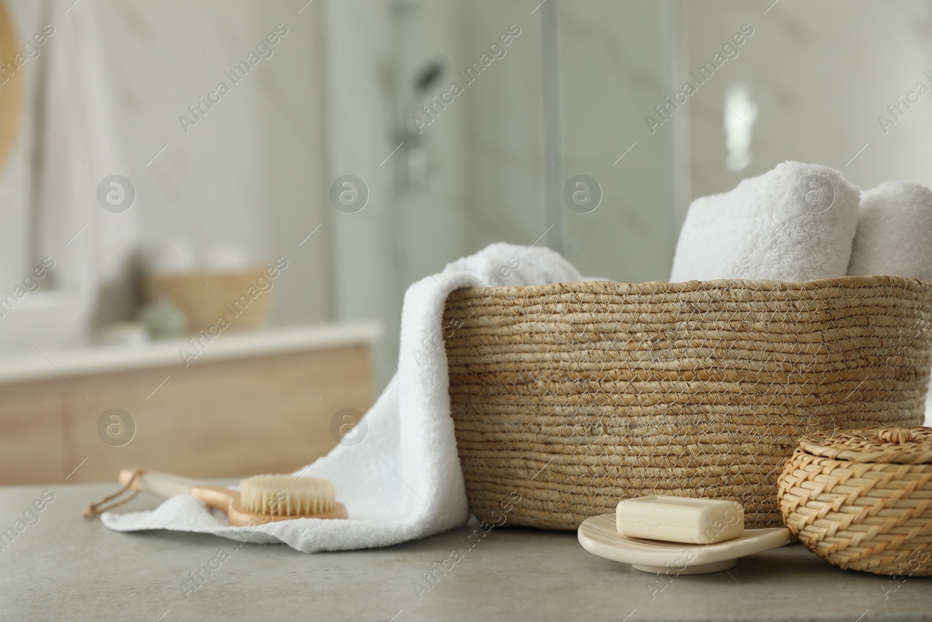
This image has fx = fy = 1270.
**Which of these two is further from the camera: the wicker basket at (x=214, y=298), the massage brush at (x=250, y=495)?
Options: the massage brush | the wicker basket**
the wicker basket

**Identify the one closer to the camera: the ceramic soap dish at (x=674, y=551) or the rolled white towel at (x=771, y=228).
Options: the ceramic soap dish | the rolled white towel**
the ceramic soap dish

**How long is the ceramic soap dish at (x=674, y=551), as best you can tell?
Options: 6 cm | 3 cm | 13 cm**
13 cm

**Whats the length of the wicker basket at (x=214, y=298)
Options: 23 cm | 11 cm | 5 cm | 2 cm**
23 cm

